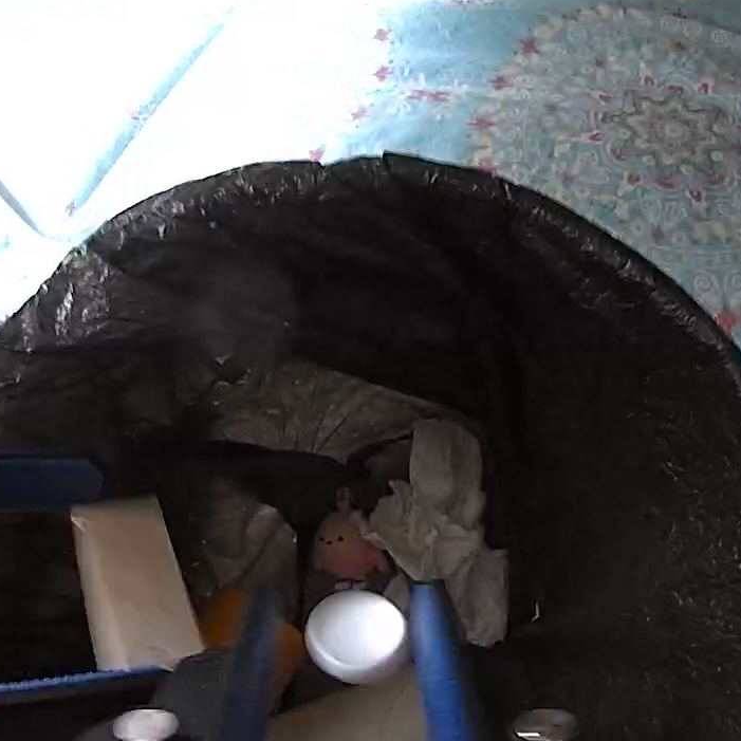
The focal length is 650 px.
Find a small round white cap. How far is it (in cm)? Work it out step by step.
Location: (357, 635)
Edge pixels: (356, 588), (356, 685)
Size in pixels = 685 - 588 = 97 px
Actual size ≈ 1.9 cm
Depth = focal length · actual size / size in pixels = 650 · 1.9 / 97 = 12.7 cm
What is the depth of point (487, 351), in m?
0.17
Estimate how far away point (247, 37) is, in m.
0.44
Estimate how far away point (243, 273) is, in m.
0.16
